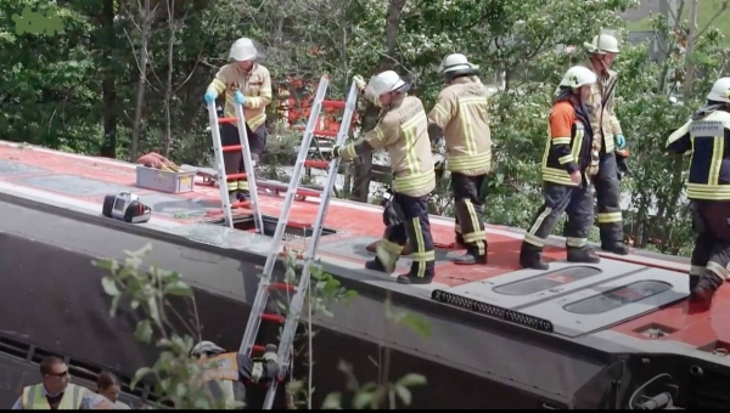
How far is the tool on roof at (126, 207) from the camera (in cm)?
674.2
